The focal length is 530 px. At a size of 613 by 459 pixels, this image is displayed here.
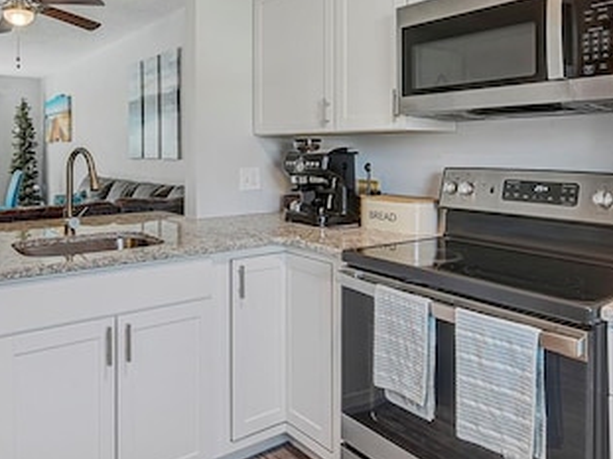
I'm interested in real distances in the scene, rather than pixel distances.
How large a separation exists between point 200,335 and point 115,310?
0.37 metres

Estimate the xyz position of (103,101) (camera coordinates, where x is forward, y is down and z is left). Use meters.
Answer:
(5.58, -1.46, 2.33)

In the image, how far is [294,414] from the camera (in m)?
2.27

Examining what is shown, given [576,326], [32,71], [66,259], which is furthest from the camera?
[32,71]

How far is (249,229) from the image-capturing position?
2.33 meters

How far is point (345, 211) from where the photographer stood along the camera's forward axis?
2479 mm

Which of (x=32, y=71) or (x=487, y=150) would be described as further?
(x=32, y=71)

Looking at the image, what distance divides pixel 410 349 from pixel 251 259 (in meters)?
0.72

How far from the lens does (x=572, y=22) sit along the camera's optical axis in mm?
1593

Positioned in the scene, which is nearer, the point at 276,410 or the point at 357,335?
the point at 357,335

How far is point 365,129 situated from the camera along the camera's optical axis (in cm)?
226

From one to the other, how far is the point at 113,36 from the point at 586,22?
177 inches

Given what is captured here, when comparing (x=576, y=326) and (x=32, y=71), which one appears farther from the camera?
(x=32, y=71)

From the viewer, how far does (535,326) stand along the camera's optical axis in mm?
1413

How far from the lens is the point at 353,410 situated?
193 cm

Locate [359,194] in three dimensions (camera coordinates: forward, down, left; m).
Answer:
(2.61, -0.19, -0.23)

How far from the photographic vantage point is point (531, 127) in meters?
2.08

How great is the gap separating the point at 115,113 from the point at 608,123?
15.5 ft

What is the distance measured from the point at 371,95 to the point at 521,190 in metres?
0.66

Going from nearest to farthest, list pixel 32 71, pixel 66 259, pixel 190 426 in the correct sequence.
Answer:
1. pixel 66 259
2. pixel 190 426
3. pixel 32 71

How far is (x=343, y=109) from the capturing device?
233 centimetres

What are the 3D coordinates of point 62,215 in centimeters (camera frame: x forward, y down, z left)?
(299, -8, 148)

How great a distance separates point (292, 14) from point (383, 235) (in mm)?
1157
